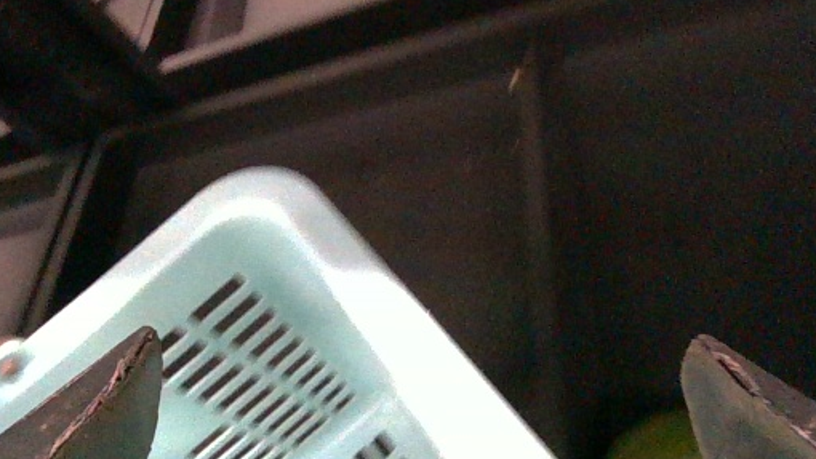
To point right at the basket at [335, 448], I need to shift 29 mm to the left and 241 mm down.
The basket is at a depth of 378 mm.
